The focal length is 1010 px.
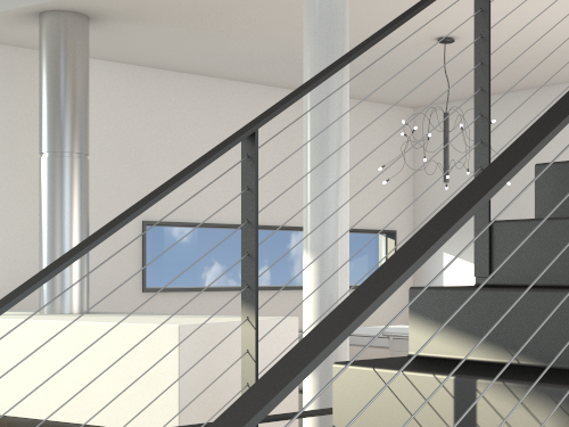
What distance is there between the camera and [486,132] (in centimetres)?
255

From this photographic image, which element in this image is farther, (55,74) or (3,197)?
(3,197)

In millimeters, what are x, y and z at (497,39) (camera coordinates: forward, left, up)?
(5057, -1071, 873)

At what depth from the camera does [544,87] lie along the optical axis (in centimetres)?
632

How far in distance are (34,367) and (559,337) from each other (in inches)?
99.3

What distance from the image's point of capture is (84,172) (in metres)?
4.66

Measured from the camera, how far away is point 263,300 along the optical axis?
20.7ft

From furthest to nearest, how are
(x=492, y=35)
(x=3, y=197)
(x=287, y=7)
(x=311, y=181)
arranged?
(x=3, y=197)
(x=492, y=35)
(x=287, y=7)
(x=311, y=181)

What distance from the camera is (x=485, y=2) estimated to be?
2570mm

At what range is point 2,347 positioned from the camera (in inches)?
163

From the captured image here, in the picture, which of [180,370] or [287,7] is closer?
[180,370]

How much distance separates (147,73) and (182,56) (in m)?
0.39

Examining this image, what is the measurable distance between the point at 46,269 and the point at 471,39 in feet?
12.0

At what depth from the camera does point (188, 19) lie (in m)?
4.78

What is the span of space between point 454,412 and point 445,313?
0.39 m

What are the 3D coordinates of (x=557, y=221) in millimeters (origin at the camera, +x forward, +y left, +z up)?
(2371, -650, -18)

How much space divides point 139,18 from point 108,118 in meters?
1.06

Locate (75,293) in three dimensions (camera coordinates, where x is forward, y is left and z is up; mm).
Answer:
(4591, 933, -360)

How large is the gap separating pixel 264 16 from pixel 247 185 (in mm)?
2722

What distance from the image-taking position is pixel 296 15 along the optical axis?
15.3 ft

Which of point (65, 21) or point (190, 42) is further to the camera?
point (190, 42)

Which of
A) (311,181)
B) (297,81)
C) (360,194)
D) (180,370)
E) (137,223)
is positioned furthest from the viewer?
(360,194)

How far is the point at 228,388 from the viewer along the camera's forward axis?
3812 mm
